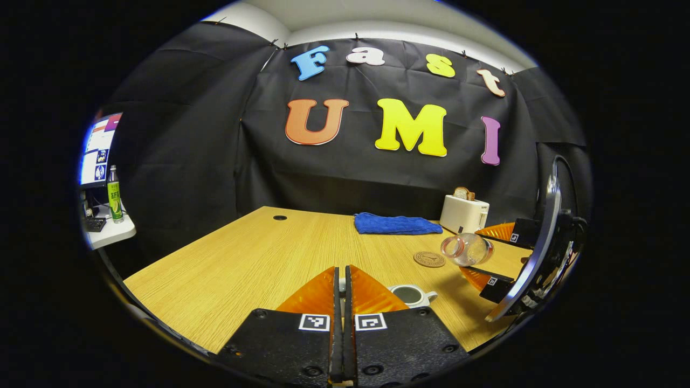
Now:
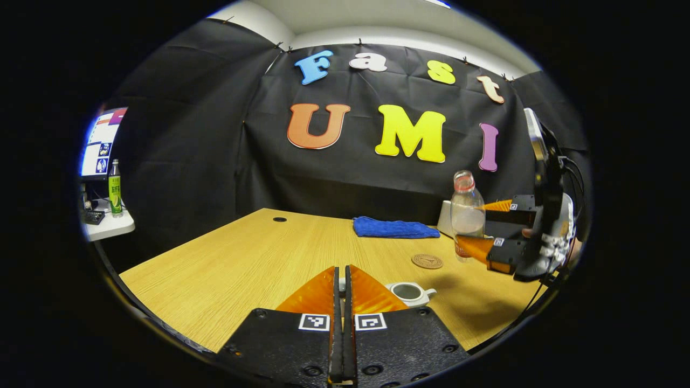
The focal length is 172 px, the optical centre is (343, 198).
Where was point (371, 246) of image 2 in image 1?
[372, 244]
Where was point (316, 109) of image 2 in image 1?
[314, 105]
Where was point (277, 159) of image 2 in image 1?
[276, 157]
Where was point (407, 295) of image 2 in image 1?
[407, 297]
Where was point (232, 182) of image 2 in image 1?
[231, 181]
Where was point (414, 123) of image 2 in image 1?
[414, 116]
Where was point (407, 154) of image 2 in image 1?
[408, 148]
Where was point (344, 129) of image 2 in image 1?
[343, 124]
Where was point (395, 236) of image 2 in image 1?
[397, 232]
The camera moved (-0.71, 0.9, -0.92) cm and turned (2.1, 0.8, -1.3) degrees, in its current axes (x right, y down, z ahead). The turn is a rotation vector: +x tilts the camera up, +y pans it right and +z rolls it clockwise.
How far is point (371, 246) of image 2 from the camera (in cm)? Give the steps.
In image 1: (372, 244)
Lens distortion: too large to triangulate
Estimated depth ≈ 48.5 cm
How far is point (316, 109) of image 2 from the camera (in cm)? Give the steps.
In image 1: (314, 105)
Lens distortion: too large to triangulate
Estimated depth ≈ 80.1 cm
